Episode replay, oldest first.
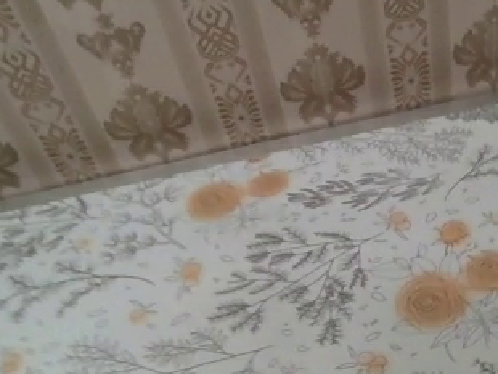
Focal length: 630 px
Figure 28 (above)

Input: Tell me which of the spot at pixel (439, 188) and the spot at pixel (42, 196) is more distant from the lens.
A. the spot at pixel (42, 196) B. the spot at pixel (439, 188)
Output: A. the spot at pixel (42, 196)
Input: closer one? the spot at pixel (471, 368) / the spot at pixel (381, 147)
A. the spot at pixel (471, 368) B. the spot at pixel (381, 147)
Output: A. the spot at pixel (471, 368)
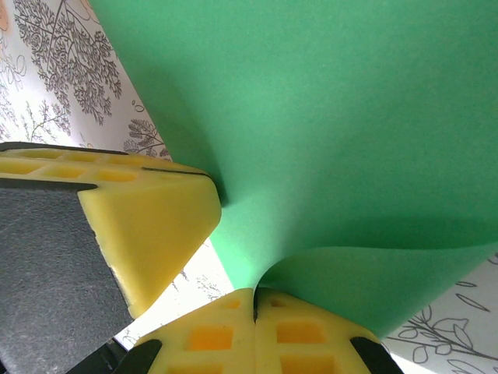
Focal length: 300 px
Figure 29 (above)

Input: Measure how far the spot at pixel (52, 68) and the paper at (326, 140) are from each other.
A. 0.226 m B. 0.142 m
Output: B. 0.142 m
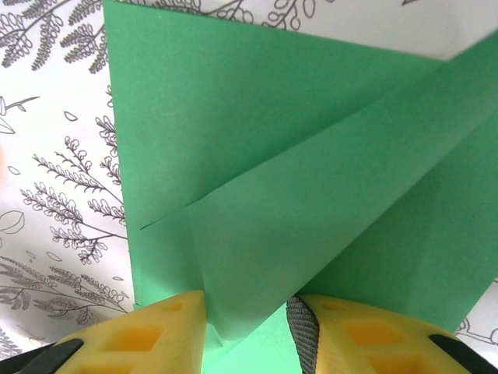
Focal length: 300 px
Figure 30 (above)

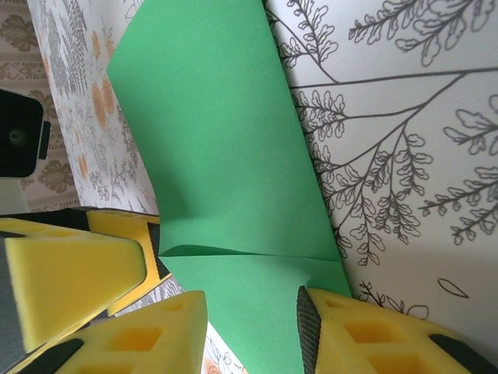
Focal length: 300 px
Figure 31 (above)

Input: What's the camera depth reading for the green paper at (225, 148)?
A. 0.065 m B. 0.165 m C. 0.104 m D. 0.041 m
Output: C. 0.104 m
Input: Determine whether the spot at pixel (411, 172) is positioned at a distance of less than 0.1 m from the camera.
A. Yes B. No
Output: A. Yes
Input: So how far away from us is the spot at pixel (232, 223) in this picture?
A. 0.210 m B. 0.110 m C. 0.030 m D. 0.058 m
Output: B. 0.110 m
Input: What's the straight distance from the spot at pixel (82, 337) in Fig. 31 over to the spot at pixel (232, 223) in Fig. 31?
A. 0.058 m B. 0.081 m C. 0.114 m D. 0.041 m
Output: A. 0.058 m
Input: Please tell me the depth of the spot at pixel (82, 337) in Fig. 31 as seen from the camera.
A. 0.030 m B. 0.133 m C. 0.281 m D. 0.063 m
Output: D. 0.063 m
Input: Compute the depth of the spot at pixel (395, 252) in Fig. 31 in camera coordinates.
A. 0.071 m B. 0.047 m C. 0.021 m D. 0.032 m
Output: A. 0.071 m
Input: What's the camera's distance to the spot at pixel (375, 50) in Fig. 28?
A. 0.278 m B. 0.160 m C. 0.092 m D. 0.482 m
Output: D. 0.482 m
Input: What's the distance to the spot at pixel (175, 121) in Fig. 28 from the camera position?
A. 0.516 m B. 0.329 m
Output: A. 0.516 m
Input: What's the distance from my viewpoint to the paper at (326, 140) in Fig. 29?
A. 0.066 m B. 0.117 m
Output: A. 0.066 m
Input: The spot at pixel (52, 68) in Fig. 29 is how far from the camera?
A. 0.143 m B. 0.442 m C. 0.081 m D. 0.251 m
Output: A. 0.143 m
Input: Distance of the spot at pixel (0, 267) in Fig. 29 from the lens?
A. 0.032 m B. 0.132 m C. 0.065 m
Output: C. 0.065 m
